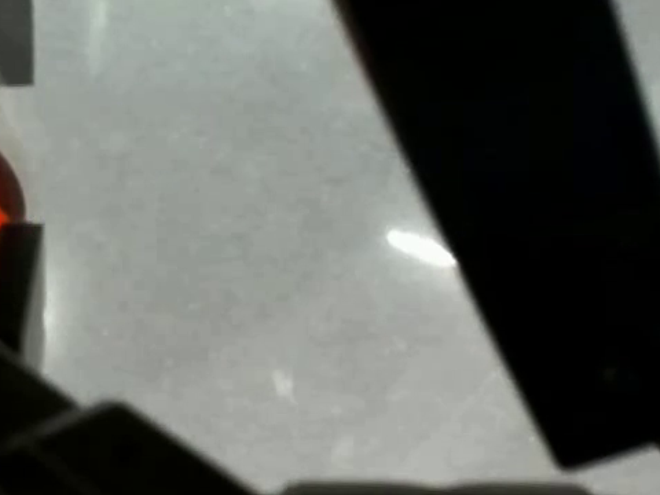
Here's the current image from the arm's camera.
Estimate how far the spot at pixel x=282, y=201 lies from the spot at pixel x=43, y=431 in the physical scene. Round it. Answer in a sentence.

The estimated distance from the spot at pixel x=282, y=201 to the spot at pixel x=43, y=431 is 14 cm.

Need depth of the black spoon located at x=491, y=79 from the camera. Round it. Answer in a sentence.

The distance from the camera to the black spoon located at x=491, y=79 comes out to 8 cm.

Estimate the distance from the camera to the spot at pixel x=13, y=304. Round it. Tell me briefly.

The spot at pixel x=13, y=304 sits 13 cm from the camera.

